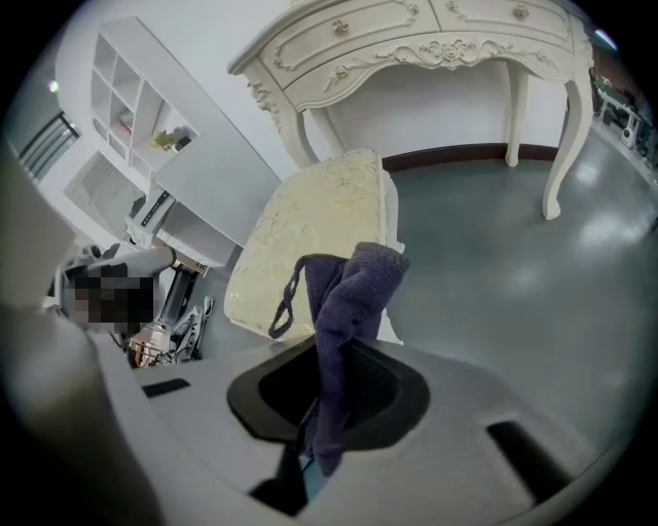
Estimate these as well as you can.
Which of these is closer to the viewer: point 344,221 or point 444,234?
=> Point 344,221
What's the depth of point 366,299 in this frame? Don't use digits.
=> Nine centimetres
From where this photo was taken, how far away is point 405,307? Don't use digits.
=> Forty-eight centimetres
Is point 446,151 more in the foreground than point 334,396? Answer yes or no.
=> No
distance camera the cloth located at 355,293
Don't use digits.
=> Nine centimetres
